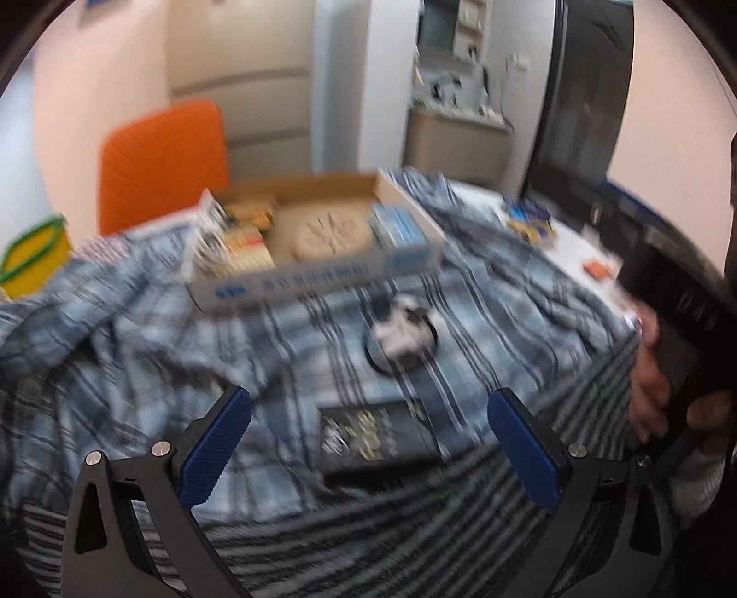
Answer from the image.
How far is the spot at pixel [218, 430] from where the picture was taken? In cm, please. I'd say 7.7 cm.
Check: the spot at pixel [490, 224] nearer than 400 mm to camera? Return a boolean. True
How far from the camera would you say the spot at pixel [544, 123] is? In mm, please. Roughly 1291 mm.
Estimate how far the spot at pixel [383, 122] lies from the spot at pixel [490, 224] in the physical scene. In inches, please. About 41.3 in.
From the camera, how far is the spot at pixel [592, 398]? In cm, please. I'd estimate 13.9 cm.
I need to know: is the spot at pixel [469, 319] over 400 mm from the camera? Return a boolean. False
